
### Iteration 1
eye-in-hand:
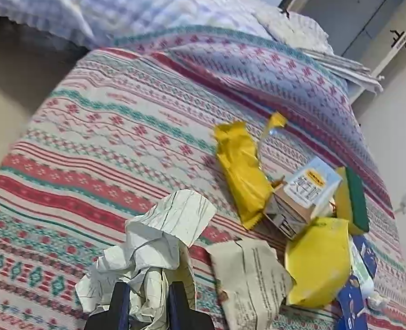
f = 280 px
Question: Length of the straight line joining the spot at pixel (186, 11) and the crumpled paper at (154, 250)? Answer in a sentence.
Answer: Between the spot at pixel (186, 11) and the crumpled paper at (154, 250), the distance is 542 mm.

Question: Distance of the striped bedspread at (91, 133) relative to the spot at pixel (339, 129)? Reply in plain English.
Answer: Straight-line distance, the spot at pixel (339, 129) to the striped bedspread at (91, 133): 452 mm.

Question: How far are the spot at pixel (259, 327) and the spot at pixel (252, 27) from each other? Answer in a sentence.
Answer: The distance from the spot at pixel (259, 327) to the spot at pixel (252, 27) is 540 mm.

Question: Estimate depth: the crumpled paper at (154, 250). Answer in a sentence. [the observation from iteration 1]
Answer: The camera sees the crumpled paper at (154, 250) at a depth of 125 mm.

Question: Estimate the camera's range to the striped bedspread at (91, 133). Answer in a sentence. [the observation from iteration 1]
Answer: The striped bedspread at (91, 133) has a depth from the camera of 297 mm.


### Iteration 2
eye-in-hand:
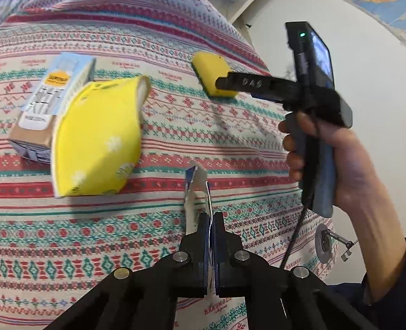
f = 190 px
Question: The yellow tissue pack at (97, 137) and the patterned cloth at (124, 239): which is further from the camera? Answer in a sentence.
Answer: Given the yellow tissue pack at (97, 137) and the patterned cloth at (124, 239), the farther one from the lens is the patterned cloth.

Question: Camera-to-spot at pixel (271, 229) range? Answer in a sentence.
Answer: From the viewpoint of this photo, the spot at pixel (271, 229) is 262 mm away.

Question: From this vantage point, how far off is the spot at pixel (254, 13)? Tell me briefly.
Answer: The spot at pixel (254, 13) sits 1638 mm from the camera.


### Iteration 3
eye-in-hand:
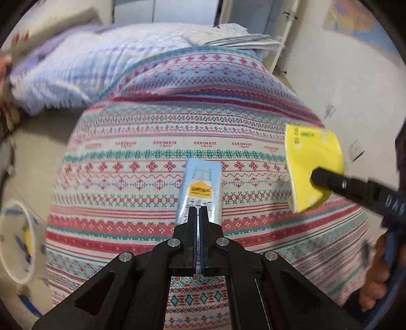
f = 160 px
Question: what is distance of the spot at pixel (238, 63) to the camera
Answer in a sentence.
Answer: In camera coordinates, the spot at pixel (238, 63) has a depth of 281 mm.

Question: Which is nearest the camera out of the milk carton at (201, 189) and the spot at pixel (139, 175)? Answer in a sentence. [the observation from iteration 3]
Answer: Of the milk carton at (201, 189) and the spot at pixel (139, 175), the one in front from the camera's view is the milk carton at (201, 189).


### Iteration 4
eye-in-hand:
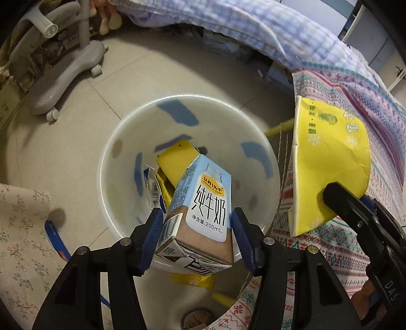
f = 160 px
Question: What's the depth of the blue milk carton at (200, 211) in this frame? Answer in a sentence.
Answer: Along the camera's viewing axis, the blue milk carton at (200, 211) is 104 mm out.

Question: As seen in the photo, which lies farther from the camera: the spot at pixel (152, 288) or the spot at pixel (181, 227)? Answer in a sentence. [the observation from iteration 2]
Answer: Comparing how far the spot at pixel (152, 288) and the spot at pixel (181, 227) are from the camera, the farther is the spot at pixel (181, 227).

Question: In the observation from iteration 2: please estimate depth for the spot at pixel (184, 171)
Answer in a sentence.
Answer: The scene depth at the spot at pixel (184, 171) is 221 mm.

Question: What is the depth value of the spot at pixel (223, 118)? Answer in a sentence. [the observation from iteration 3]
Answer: The range from the camera to the spot at pixel (223, 118) is 341 mm.

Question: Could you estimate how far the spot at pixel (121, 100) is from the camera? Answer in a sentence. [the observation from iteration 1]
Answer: The distance between the lens and the spot at pixel (121, 100) is 356 mm.

